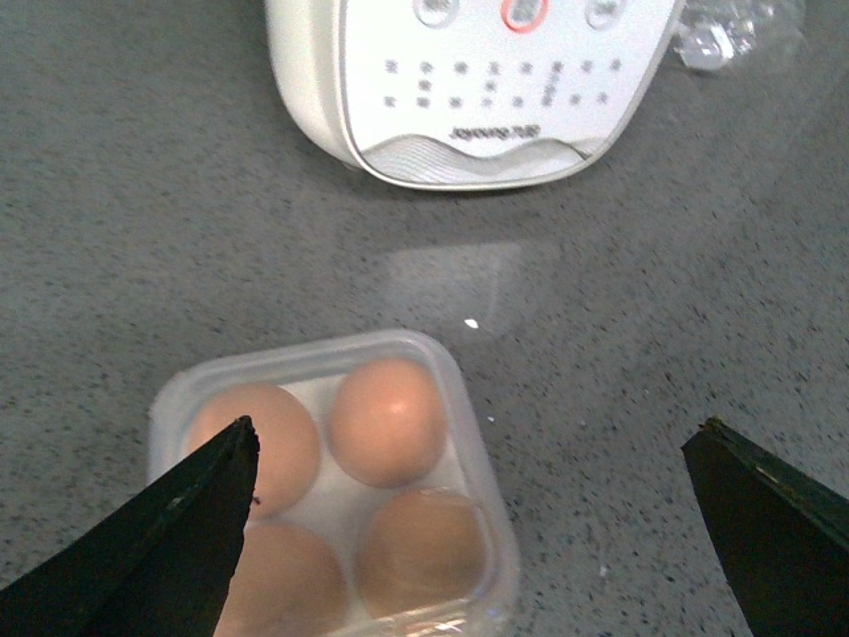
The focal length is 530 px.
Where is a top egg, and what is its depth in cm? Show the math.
Location: (388, 414)
Edge pixels: (388, 358), (388, 487)
Span in pixels = 487 - 358 = 129 px
True span ≈ 4.1 cm
Distance = focal length × true span / span in pixels = 530 × 4.1 / 129 = 16.8 cm
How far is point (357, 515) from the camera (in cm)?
16.9
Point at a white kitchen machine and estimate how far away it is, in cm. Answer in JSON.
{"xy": [431, 93], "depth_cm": 23.5}
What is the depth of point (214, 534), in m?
0.083
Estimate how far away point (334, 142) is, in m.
0.271
